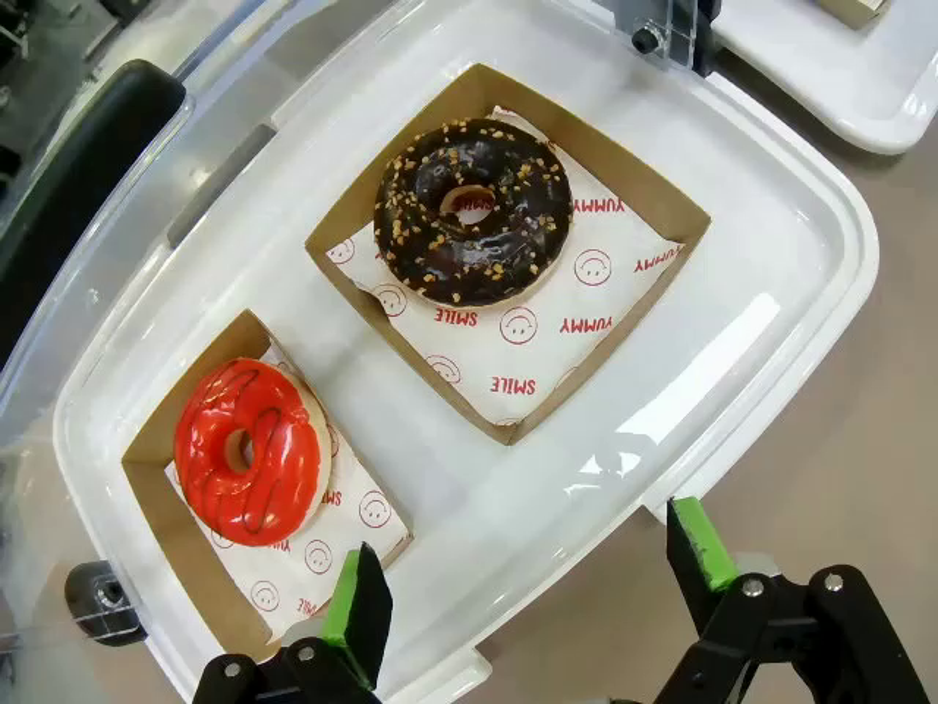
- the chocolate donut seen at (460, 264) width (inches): 3.5
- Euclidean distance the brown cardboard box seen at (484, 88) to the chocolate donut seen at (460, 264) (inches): 3.7
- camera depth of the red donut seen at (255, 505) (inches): 9.4
